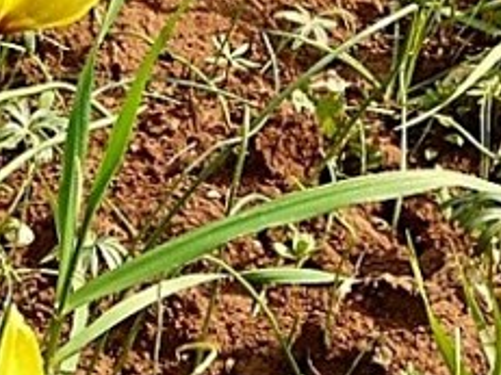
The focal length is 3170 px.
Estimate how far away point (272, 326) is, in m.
0.930
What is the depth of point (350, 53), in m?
1.033
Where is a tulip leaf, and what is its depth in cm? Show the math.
Position in the image: (265, 220)
Endpoints: (70, 293), (491, 185)
Size in pixels = √((491 − 70)² + (293 − 185)²) = 435 px
Physical size ≈ 11.3 cm
Distance from the camera = focal length × physical size / size in pixels = 3170 × 11.3 / 435 = 82.3 cm
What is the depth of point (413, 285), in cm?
95.5
